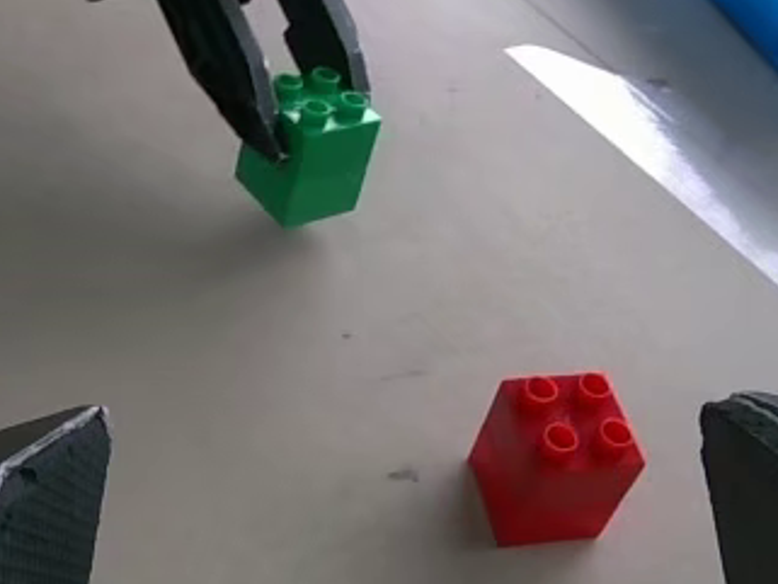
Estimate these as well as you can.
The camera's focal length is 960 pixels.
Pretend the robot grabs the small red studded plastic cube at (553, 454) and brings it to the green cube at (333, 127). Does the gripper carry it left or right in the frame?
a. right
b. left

b.

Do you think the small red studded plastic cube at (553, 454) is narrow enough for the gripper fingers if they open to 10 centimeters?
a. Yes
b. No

a.

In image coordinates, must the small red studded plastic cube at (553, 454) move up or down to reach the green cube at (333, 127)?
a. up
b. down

a.

